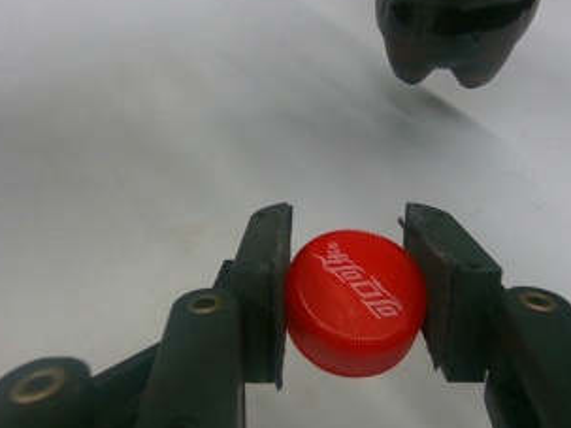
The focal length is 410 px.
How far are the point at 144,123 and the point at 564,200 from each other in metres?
0.211

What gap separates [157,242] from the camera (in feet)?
0.616

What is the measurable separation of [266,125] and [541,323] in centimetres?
17.3

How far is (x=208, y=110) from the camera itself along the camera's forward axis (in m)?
0.228

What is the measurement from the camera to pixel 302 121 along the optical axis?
213 millimetres

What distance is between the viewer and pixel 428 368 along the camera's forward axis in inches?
5.68

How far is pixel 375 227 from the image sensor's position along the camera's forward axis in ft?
0.576

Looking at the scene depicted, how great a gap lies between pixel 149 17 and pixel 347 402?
26.7cm

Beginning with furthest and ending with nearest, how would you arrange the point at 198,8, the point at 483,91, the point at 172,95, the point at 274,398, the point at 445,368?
1. the point at 198,8
2. the point at 172,95
3. the point at 483,91
4. the point at 274,398
5. the point at 445,368

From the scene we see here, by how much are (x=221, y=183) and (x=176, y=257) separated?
4.1 cm

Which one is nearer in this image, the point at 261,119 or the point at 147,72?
the point at 261,119

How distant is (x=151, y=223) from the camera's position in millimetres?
194

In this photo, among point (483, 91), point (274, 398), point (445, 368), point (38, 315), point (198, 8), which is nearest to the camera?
point (445, 368)

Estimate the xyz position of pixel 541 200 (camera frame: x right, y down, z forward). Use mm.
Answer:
(111, -6, 170)

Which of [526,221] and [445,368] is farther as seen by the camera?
[526,221]

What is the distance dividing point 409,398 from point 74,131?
21.6 centimetres

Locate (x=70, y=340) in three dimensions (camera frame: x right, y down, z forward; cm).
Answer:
(-8.6, 5.1, 16.9)

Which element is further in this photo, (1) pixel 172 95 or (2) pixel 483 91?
(1) pixel 172 95

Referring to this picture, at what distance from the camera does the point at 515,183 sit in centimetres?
17.6

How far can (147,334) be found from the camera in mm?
165

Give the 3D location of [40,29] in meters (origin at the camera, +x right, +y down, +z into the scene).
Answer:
(-0.168, -0.128, 0.291)

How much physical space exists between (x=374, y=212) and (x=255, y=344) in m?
0.114

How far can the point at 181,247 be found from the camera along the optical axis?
0.184 m
